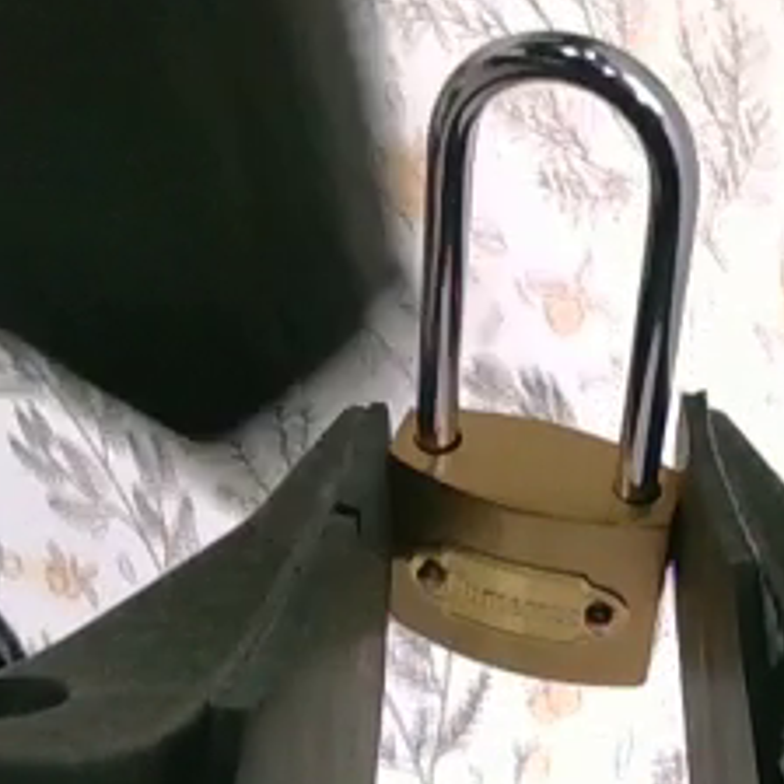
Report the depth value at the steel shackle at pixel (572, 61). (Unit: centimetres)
12.3 centimetres

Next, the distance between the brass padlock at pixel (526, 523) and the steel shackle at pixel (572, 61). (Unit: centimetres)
4.5 centimetres

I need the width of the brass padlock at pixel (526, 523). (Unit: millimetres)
25 millimetres

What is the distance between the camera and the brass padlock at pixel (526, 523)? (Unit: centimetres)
13.3 centimetres

